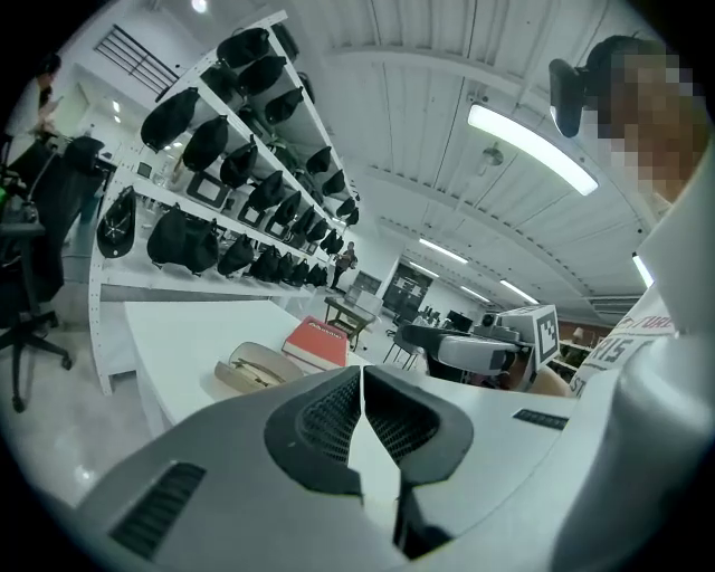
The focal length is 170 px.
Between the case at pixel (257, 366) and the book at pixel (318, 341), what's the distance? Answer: Roughly 0.21 m.
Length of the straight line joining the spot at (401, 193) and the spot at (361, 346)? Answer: Roughly 2.86 m.
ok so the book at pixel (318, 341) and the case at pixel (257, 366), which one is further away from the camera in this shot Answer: The book.
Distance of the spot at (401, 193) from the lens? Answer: Roughly 2.90 m.
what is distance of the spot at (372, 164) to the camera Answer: Roughly 2.53 m.
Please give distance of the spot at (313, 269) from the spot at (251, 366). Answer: Roughly 1.48 m.
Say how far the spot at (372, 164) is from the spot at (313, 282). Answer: Roughly 2.28 m.
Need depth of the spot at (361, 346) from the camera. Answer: Roughly 2.73 m.
